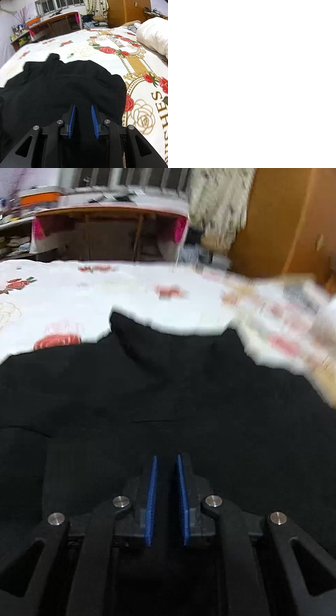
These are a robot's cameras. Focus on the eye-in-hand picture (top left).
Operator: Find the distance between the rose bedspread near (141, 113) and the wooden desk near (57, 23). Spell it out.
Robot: Seventy inches
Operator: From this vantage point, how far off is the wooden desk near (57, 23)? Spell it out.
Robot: Forty-six inches
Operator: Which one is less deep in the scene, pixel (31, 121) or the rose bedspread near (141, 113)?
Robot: Pixel (31, 121)
